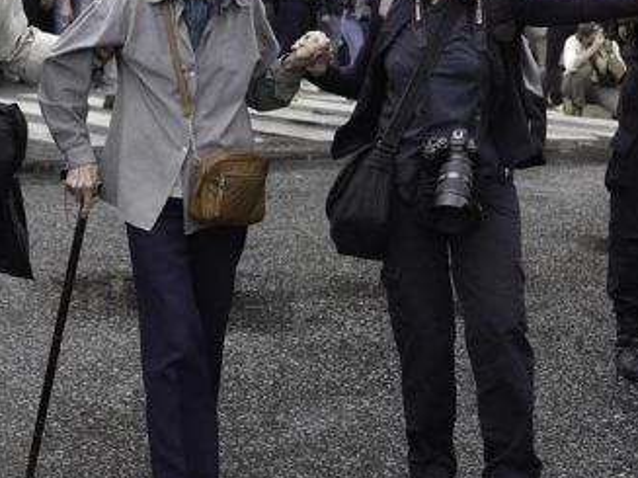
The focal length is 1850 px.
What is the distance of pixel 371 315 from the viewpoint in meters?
7.85

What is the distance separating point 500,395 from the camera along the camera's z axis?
508cm

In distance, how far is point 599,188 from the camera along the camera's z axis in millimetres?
12124

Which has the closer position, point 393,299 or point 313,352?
point 393,299

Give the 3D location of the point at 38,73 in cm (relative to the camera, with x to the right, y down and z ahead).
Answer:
(-78, -46, 511)

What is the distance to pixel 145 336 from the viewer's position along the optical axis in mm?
4978

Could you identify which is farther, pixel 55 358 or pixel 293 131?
pixel 293 131

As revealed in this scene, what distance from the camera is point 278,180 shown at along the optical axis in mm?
12197

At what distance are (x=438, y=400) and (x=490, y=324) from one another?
29 cm

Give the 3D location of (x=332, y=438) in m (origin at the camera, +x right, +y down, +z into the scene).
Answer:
(0.04, 0.63, 5.91)

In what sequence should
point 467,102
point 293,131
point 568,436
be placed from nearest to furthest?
point 467,102 < point 568,436 < point 293,131

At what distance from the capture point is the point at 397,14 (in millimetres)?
5143

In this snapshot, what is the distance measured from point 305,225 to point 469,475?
476 centimetres

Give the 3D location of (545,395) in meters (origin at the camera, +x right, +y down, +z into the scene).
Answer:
(0.78, 0.54, 6.59)

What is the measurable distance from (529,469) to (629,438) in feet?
3.59

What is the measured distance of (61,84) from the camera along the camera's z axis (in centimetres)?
503

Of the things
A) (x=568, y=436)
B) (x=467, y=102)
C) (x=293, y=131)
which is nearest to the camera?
(x=467, y=102)

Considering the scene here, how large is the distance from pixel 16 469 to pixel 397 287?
127 cm

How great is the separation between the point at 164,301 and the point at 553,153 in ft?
31.5

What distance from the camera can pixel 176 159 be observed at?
16.2ft

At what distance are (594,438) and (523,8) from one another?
1620 millimetres

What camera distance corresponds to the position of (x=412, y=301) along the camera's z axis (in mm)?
5130

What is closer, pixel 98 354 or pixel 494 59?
pixel 494 59
